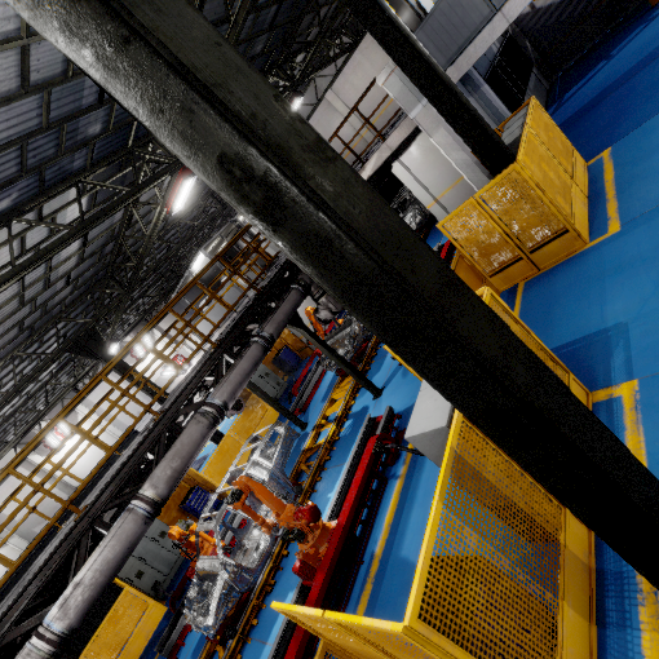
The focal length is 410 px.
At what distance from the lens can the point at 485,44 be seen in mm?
10604

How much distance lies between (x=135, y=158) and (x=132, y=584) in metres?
13.6

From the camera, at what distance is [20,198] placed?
8.76m

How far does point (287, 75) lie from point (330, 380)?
12.0 m

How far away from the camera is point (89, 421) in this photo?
27.8 meters

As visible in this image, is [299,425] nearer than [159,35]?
No

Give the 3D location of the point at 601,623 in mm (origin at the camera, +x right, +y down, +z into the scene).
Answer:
(2590, 2812, 3783)

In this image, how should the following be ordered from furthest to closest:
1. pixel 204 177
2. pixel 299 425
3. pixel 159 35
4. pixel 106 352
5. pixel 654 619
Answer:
pixel 106 352 → pixel 299 425 → pixel 654 619 → pixel 204 177 → pixel 159 35

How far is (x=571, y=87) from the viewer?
56.0 ft

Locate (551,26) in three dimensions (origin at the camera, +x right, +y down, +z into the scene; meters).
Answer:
(9.58, -13.02, 19.13)

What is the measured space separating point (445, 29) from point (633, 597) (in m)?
12.0

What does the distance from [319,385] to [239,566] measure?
833 cm

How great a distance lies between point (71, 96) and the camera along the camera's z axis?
26.3 feet

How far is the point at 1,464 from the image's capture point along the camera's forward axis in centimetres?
2415

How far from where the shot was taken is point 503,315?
5298 mm

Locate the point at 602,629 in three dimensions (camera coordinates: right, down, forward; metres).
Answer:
(2.58, 2.84, 3.74)

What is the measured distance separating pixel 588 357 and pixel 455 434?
12.5 ft

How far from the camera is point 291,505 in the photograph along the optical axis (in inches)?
301

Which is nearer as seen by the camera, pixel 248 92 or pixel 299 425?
pixel 248 92

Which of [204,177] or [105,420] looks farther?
[105,420]

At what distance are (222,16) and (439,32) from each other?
5.41 m

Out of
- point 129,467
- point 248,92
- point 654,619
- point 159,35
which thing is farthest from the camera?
point 129,467

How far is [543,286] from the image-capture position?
28.5 feet
